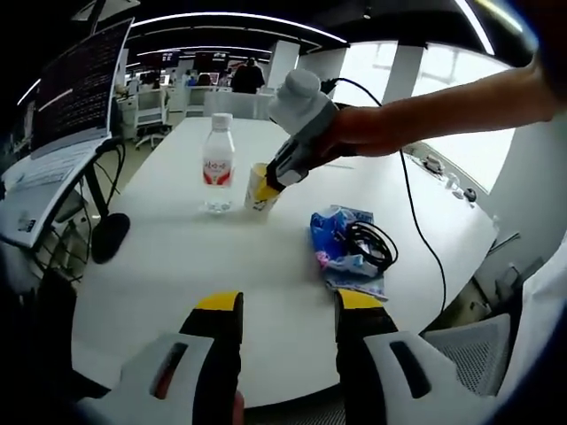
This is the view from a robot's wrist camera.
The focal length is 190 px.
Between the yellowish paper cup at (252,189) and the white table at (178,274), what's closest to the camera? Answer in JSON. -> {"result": "white table"}
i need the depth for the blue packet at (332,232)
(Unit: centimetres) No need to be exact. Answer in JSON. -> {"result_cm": 32}
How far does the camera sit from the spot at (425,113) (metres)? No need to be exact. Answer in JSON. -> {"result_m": 0.13}
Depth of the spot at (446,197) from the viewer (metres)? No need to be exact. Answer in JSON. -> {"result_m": 0.82}
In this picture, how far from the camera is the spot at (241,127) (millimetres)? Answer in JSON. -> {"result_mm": 830}
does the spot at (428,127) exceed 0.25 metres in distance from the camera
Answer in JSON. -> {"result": false}
